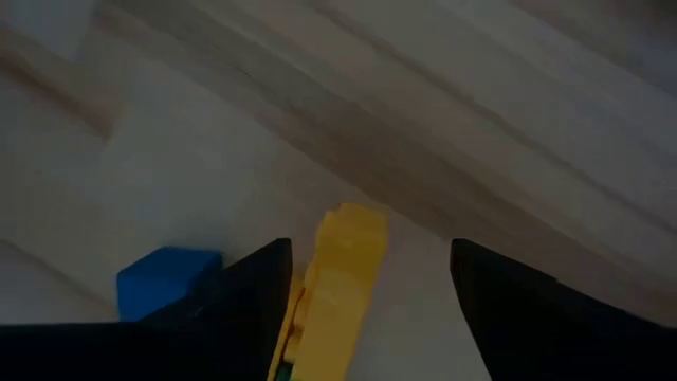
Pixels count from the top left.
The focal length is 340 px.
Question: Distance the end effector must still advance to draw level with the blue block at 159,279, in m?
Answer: About 0.009 meters.

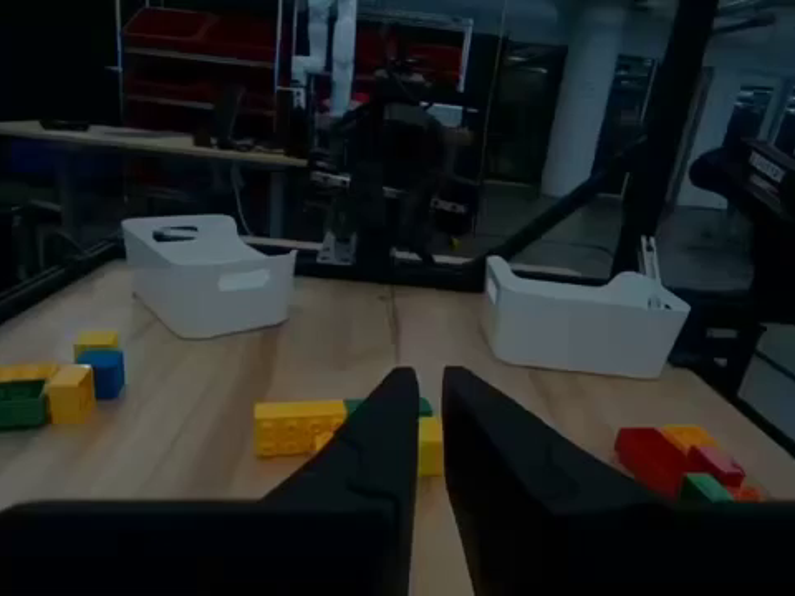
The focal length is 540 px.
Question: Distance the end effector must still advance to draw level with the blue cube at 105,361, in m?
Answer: About 0.279 meters.

